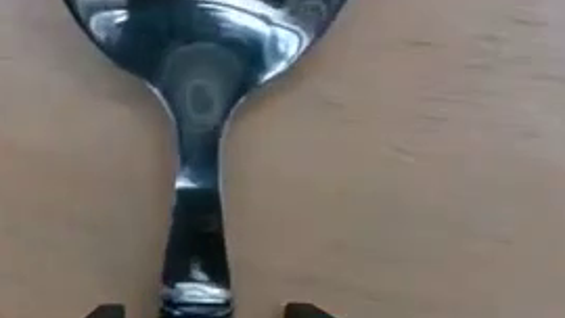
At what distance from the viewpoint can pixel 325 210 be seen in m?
0.106

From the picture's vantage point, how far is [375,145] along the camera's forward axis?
0.103 m

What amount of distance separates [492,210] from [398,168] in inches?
0.61

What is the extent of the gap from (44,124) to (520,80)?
68 mm

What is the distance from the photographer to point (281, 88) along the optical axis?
100 millimetres

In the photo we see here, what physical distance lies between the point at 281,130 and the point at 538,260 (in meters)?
0.044

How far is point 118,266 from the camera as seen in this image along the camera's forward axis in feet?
0.349

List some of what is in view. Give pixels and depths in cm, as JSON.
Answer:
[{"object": "spoon", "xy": [199, 86], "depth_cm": 9.3}]

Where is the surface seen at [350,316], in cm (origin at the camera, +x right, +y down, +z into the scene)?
(1.1, 2.5, 11.1)

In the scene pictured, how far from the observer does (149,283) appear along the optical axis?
0.107m

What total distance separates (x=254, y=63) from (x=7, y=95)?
3.7 cm

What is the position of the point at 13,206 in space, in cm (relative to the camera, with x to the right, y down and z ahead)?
(-4.3, 0.7, 10.2)

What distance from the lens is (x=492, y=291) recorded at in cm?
11.1

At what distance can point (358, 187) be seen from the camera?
0.105m

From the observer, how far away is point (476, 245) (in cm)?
10.8
